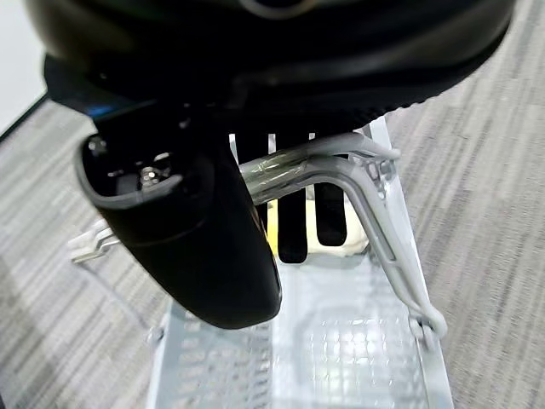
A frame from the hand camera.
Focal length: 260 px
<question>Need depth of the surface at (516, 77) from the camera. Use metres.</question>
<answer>It's roughly 0.766 m from the lens.</answer>
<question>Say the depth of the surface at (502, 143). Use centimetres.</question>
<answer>About 68.0 cm from the camera.</answer>
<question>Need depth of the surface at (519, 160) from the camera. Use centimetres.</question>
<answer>About 64.3 cm from the camera.</answer>
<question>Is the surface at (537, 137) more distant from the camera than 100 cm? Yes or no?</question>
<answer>No.</answer>
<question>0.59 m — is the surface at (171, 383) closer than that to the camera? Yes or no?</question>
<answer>Yes.</answer>
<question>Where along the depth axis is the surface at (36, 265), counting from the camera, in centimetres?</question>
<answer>It's 107.2 cm away.</answer>
